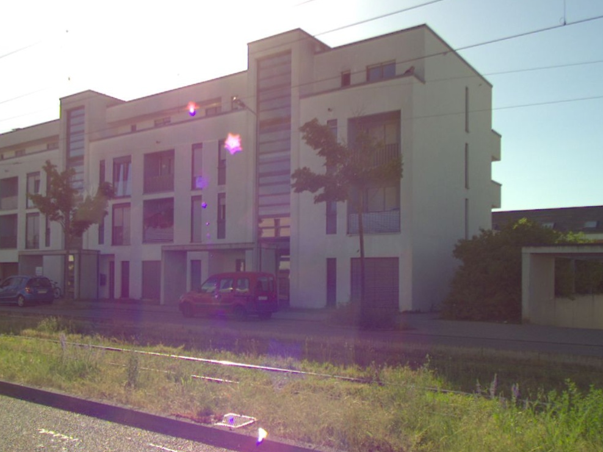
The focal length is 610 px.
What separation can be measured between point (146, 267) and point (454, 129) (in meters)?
18.0

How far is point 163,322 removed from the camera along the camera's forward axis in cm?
2077

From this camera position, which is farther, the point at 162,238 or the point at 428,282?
the point at 162,238

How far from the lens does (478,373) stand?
9.84 metres

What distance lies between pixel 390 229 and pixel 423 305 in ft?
11.6

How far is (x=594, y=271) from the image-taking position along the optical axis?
2952 cm

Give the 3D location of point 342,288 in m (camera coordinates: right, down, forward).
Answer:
(1.79, 2.77, 27.91)

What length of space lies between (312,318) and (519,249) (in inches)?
317

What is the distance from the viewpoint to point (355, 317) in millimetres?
19402

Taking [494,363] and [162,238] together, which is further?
[162,238]

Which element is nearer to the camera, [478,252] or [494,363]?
[494,363]

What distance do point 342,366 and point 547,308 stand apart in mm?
14900

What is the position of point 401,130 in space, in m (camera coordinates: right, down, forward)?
(4.11, -3.93, 27.09)

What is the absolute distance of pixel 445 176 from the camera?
30.4m

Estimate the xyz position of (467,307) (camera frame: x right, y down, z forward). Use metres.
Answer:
(5.89, 2.90, 22.99)

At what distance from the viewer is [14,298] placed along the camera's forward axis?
28.5 meters

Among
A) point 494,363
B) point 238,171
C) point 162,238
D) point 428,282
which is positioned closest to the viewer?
point 494,363

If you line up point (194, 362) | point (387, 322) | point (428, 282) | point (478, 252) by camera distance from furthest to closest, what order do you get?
point (428, 282), point (478, 252), point (387, 322), point (194, 362)

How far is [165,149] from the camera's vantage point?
34.2 m

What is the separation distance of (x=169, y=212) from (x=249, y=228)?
7303 millimetres

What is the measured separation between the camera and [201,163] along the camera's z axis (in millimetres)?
32777

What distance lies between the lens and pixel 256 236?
30.8m

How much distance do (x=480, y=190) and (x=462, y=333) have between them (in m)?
17.8
